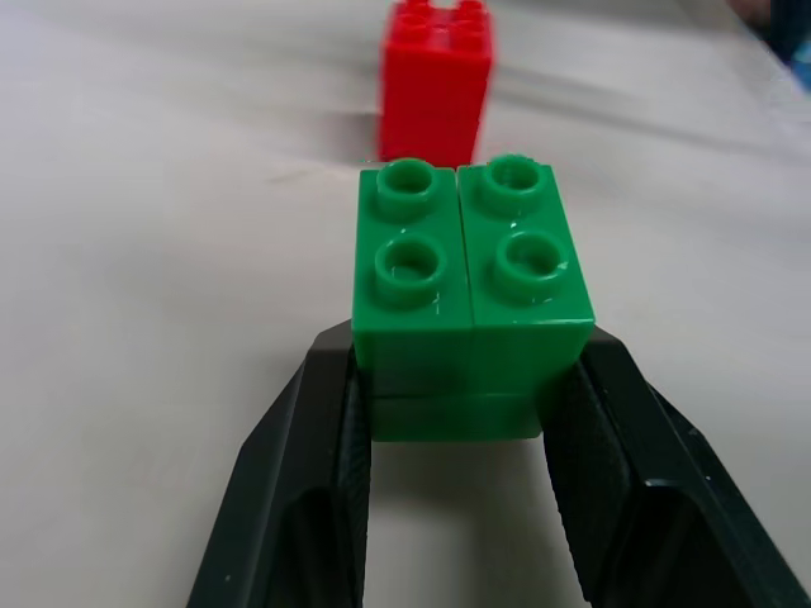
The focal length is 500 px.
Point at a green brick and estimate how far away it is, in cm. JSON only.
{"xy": [412, 319], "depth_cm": 6.9}
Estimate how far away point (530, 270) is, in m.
0.075
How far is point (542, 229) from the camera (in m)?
0.079
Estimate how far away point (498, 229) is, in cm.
7.9
